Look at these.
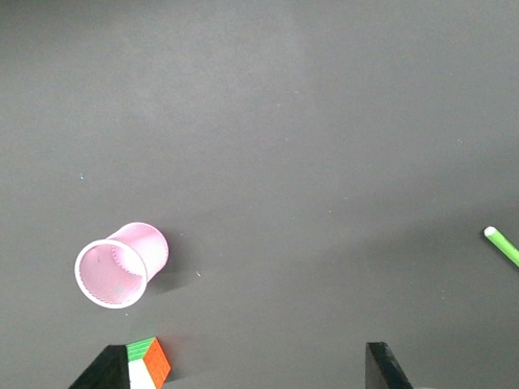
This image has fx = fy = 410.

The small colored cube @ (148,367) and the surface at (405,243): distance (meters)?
Approximately 0.394 m.
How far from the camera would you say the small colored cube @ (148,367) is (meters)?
Roughly 0.555 m from the viewpoint.
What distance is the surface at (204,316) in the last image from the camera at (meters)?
Looks like 0.594 m.
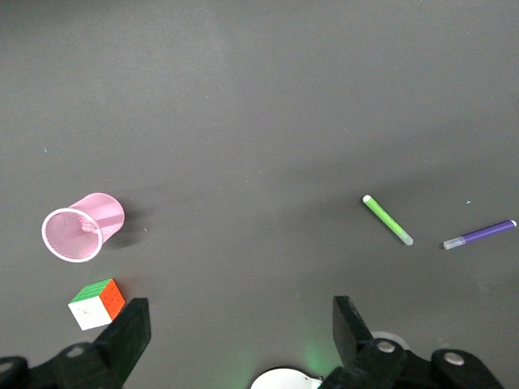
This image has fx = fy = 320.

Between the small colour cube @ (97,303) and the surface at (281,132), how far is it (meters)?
Around 0.435 m.
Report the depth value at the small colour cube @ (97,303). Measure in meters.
Looks like 0.546 m.
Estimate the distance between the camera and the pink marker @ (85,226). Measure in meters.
I'd estimate 0.459 m.
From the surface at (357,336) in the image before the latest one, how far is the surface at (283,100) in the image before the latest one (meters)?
About 0.350 m, straight-line.
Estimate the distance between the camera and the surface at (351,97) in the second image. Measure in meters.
Its depth is about 0.510 m.
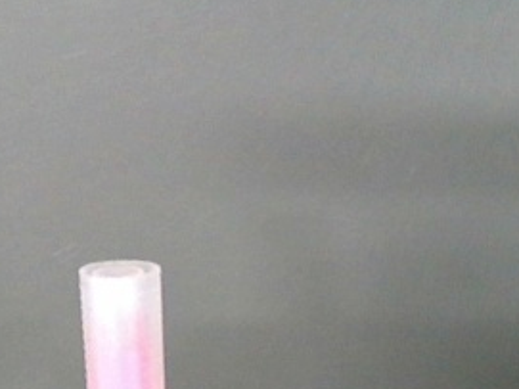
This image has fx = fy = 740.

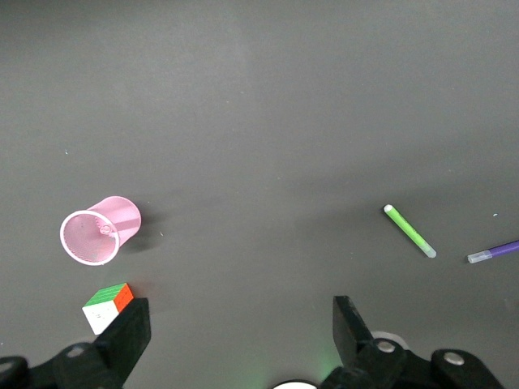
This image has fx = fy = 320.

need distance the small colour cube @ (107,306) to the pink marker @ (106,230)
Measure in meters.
Somewhere around 0.169 m.
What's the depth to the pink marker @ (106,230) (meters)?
About 0.452 m.
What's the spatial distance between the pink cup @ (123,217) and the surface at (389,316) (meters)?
They're about 0.520 m apart.
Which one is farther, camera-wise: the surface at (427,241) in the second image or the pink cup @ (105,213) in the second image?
That's the surface at (427,241) in the second image.
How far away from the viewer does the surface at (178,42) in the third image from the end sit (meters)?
Approximately 0.481 m.
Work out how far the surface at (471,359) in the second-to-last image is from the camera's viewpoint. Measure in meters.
I'd estimate 0.337 m.
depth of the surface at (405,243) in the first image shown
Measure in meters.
Around 0.543 m.
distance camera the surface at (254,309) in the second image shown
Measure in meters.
Roughly 0.628 m.
